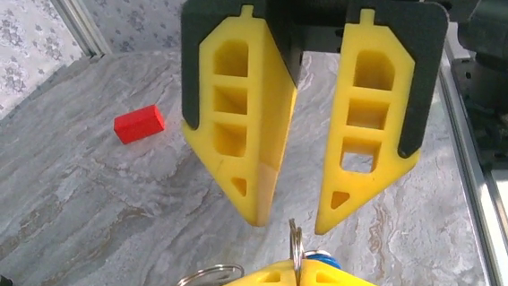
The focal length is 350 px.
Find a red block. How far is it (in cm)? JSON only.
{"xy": [140, 124], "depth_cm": 48.3}
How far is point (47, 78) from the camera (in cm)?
70.8
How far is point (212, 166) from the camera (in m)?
0.108
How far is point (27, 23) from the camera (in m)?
0.676
